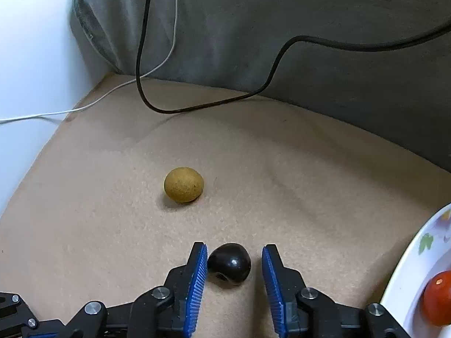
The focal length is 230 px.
Hey, how wide's the small yellow fruit at (183, 184)? Give it in cm. Leave out the unit. 2.6
distance from camera to the grey cushion at (304, 16)? Give it in cm. Leave out the unit. 11.2
Estimate how far from the lens the flowered plate at (414, 273) is. Give it in cm. Leave out the unit. 8.1
